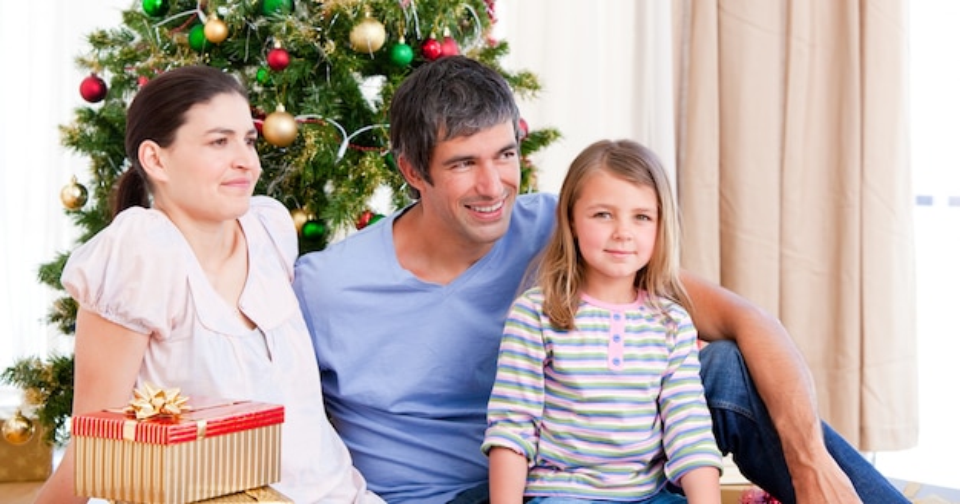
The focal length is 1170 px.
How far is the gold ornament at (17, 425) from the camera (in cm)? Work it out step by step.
Edges: (28, 418), (6, 441)
Real size ≈ 8.0 cm
Size in pixels = √((28 − 6)² + (441 − 418)²) = 32 px
Distance from the camera = focal length × real size ÷ size in pixels = 1170 × 8.0 ÷ 32 = 292.5 cm
